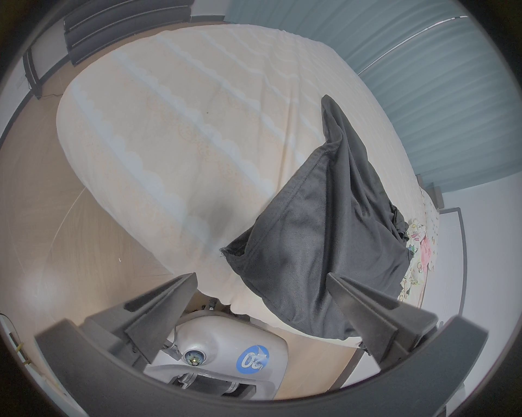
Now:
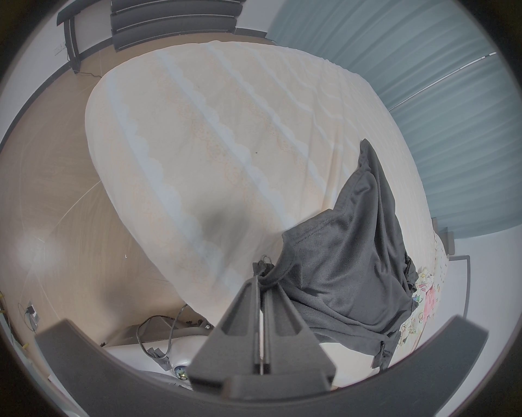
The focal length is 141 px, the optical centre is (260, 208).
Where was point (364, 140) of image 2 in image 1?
[326, 96]
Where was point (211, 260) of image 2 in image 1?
[175, 210]
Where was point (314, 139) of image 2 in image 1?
[267, 96]
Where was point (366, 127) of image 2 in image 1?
[328, 84]
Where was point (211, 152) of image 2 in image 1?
[166, 119]
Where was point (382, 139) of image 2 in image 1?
[348, 97]
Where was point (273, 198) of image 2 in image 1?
[228, 147]
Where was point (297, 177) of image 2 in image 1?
[251, 128]
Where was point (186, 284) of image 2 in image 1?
[157, 240]
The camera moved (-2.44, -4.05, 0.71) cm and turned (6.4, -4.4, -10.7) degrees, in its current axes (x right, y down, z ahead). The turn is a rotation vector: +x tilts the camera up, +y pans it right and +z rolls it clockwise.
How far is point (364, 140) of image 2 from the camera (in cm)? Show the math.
Match in image 1: (326, 96)
Lens distortion: too large to triangulate
Depth by eye ≈ 24.9 cm
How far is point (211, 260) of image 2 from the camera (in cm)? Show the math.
Match in image 1: (175, 210)
Lens distortion: too large to triangulate
Depth by eye ≈ 10.8 cm
